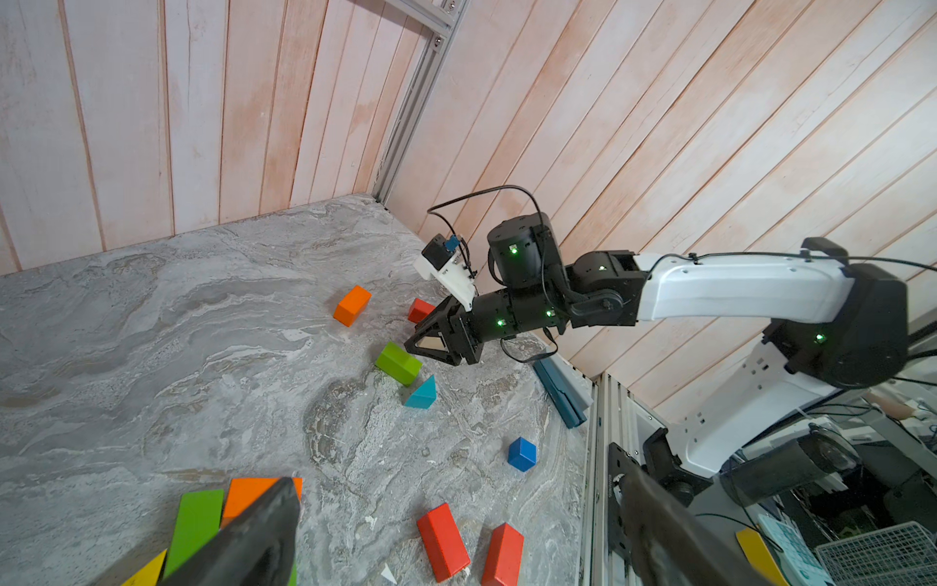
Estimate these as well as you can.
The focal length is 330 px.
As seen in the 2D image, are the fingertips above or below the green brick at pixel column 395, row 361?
below

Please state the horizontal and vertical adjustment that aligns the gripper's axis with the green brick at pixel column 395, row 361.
91 mm left; 196 mm down

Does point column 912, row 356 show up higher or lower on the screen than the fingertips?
higher

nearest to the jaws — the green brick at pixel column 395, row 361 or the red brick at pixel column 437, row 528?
the red brick

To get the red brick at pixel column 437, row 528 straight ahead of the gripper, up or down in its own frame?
down

